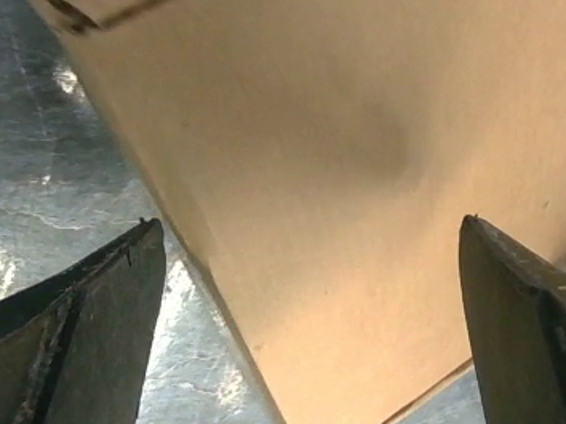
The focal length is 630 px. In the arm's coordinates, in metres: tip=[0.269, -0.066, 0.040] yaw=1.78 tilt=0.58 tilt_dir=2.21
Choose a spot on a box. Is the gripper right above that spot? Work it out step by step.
Box: pixel (338, 42)
Where the gripper would land: (307, 232)
Gap right in the picture ≈ 0.009 m
Gap up in the picture ≈ 0.046 m
Picture right, in the arm's axes = (cos(yaw), sin(yaw)) = (cos(1.78), sin(1.78)) = (-0.208, 0.978)
Picture up, in the arm's axes = (-sin(yaw), cos(yaw)) = (-0.978, -0.208)
Move = gap right * picture right + gap up * picture up = 0.009 * (-0.208, 0.978) + 0.046 * (-0.978, -0.208) = (-0.047, -0.001) m
Goal = tip + move = (0.269, -0.066) + (-0.047, -0.001) = (0.222, -0.067) m
Length of the move = sqrt((-0.047)^2 + (-0.001)^2) = 0.047 m
Lined up (within 0.02 m)? 0.047 >= 0.02, so no
